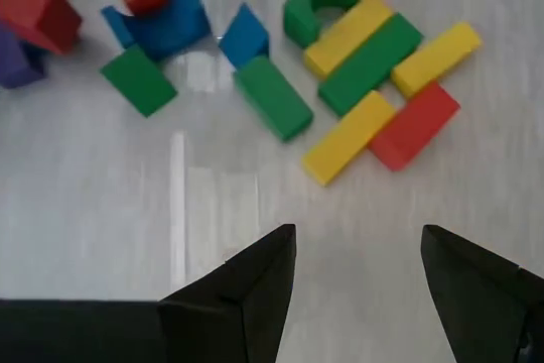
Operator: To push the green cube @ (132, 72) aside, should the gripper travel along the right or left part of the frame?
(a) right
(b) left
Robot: (b)
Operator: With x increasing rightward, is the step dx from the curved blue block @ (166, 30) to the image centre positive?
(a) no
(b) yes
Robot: (b)
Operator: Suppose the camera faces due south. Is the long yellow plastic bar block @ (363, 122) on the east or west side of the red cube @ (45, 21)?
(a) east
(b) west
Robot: (b)
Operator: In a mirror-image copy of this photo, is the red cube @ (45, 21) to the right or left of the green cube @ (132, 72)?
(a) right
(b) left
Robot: (a)
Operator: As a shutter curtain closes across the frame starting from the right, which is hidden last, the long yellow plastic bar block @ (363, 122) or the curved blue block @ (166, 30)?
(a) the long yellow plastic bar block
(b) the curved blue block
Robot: (b)
